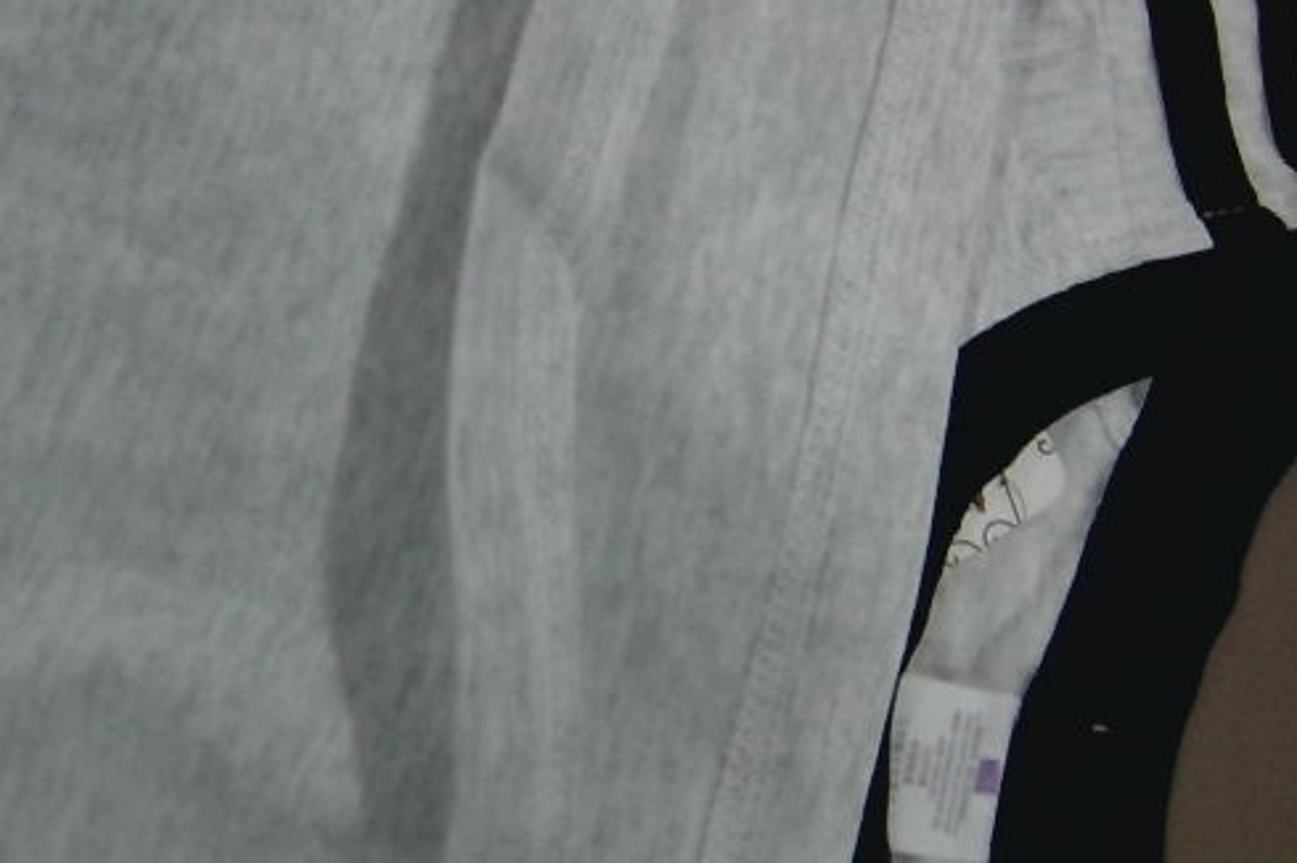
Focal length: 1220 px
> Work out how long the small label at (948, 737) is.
Approximately 2.6cm
